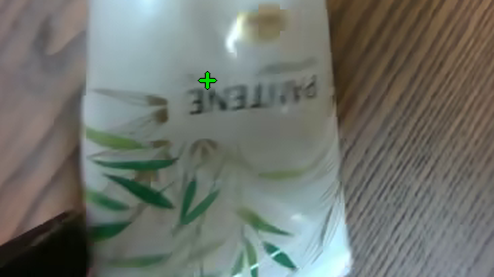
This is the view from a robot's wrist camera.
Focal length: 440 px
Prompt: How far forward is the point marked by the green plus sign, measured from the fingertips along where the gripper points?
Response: 1.7 cm.

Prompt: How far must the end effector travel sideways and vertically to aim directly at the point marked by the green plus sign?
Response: 2.0 cm to the left; 3.0 cm up.

